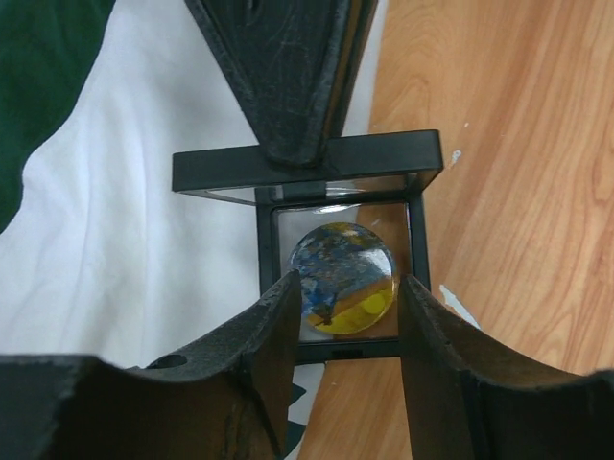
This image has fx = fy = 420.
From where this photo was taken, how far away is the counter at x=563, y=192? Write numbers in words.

seventeen centimetres

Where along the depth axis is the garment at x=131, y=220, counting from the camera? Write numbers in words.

twenty centimetres

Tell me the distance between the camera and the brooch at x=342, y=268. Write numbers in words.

fifteen centimetres

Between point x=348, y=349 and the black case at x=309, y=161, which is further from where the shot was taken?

point x=348, y=349

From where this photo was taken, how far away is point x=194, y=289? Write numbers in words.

nineteen centimetres

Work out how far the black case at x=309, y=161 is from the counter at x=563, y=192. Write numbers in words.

thirteen centimetres

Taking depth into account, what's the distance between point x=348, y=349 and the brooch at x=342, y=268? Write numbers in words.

three centimetres

